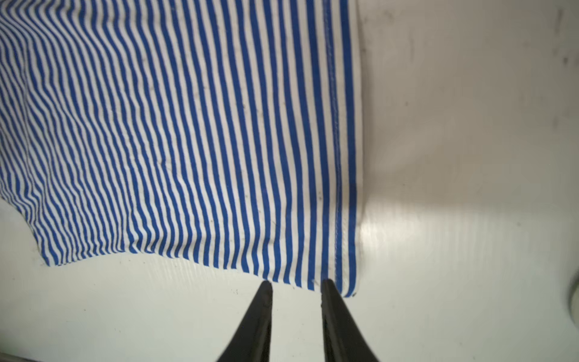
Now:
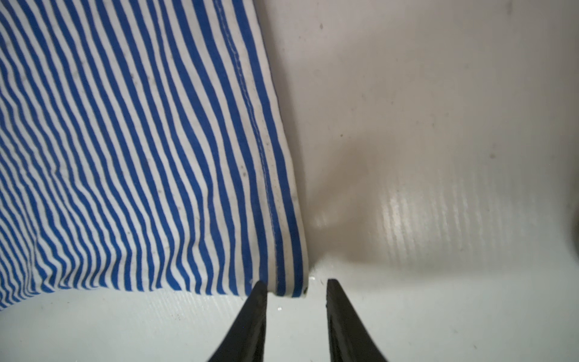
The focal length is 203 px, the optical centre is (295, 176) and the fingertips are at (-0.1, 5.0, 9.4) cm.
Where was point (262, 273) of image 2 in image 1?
[323, 276]
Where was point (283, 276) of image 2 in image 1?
[340, 282]
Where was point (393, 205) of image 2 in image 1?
[431, 243]
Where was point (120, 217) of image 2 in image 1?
[207, 208]
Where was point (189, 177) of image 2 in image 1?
[274, 191]
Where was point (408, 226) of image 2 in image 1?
[439, 260]
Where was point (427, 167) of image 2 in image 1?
[464, 222]
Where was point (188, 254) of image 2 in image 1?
[263, 248]
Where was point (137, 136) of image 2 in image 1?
[237, 151]
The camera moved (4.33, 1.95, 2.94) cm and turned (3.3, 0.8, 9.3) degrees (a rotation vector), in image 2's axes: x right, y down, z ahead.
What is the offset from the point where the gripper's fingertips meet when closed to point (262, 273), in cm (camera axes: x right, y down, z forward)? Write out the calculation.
Match in image 1: (323, 276)
Lens distortion: small
Without the rotation = (323, 276) rotated by (-3.3, -0.8, -9.3) degrees = (338, 285)
Parallax in x = 338 - 262 = 76 px
Pixels from centre = 338 - 295 = 43 px
Depth = (focal length × move right - pixels from centre × move ahead) / parallax = (203 × 4.33 - 43 × 2.94) / 76 = (878.99 - 126.42) / 76 = 752.57 / 76 = 9.9 cm
Right of the camera ≈ -1.7 cm
Down from the camera ≈ 4.5 cm
From the fingertips = (right, down, depth) - fingertips = (-1.7, 4.5, 9.9) - (-0.1, 5.0, 9.4) = (-1.6, -0.5, 0.5) cm
Is that point where the fingertips would close? maybe
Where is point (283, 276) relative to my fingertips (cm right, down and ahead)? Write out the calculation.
Match in image 1: (340, 282)
Lens distortion: small
Without the rotation = (340, 282) rotated by (-3.3, -0.8, -9.3) degrees = (356, 288)
Parallax in x = 356 - 283 = 73 px
Pixels from centre = 356 - 295 = 61 px
Depth = (focal length × move right - pixels from centre × move ahead) / parallax = (203 × 4.33 - 61 × 2.94) / 73 = (878.99 - 179.34) / 73 = 699.65 / 73 = 9.6 cm
Right of the camera ≈ -0.6 cm
Down from the camera ≈ 4.5 cm
From the fingertips = (right, down, depth) - fingertips = (-0.6, 4.5, 9.6) - (-0.1, 5.0, 9.4) = (-0.5, -0.5, 0.2) cm
Is that point where the fingertips would close? yes
